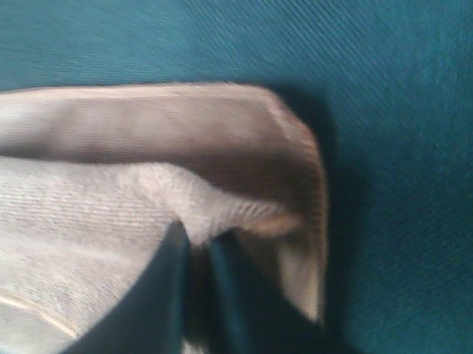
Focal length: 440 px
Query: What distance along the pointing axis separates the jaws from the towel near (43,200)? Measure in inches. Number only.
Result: 2.7
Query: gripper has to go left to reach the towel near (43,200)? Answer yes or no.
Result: yes
